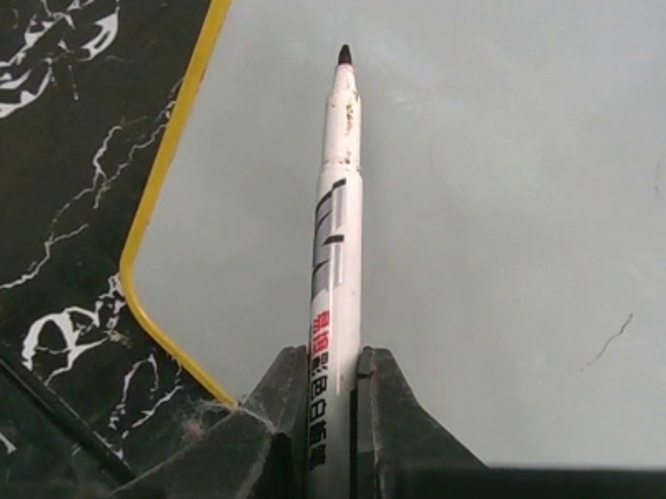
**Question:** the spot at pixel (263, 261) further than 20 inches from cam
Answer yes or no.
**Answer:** No

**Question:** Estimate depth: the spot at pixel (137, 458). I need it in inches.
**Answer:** It's 12.4 inches away.

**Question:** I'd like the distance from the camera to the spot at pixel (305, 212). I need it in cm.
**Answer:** Approximately 23.3 centimeters.

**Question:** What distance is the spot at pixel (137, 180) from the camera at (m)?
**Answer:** I'd say 0.348 meters.

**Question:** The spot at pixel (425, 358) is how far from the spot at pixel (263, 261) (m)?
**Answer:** Around 0.066 meters, point to point.

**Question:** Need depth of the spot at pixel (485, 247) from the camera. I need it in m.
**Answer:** Close to 0.202 meters.

